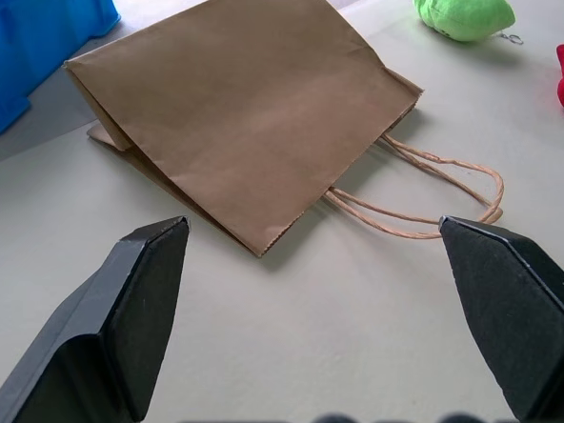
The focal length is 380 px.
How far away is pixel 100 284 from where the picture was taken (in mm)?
67

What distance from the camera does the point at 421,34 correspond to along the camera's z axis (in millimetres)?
364

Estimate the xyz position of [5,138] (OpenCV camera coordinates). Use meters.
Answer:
(-0.169, -0.045, 0.230)

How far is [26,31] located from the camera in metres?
0.233

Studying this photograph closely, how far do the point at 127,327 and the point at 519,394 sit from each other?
73 millimetres

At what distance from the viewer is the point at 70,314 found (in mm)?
62

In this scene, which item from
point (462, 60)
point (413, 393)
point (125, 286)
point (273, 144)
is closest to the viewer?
point (125, 286)

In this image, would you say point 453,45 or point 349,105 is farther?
point 453,45

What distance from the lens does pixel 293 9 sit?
294 millimetres

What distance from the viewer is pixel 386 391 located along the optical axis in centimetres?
16.6

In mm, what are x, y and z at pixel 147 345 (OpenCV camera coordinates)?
(-26, 26, 72)

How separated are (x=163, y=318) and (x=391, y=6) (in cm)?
41.5

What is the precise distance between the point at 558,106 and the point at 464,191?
0.152 m

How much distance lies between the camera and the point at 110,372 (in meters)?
0.062

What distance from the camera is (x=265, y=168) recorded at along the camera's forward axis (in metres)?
0.230

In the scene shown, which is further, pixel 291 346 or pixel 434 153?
pixel 434 153

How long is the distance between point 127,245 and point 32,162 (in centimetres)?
18.6

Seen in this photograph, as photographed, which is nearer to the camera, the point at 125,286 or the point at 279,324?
the point at 125,286

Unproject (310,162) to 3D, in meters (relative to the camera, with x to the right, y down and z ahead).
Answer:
(0.018, -0.031, 0.240)

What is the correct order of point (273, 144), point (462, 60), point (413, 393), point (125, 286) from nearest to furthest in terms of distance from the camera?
1. point (125, 286)
2. point (413, 393)
3. point (273, 144)
4. point (462, 60)

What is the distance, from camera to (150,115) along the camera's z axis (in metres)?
0.221

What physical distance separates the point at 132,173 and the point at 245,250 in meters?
0.083

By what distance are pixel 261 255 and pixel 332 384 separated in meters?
0.072
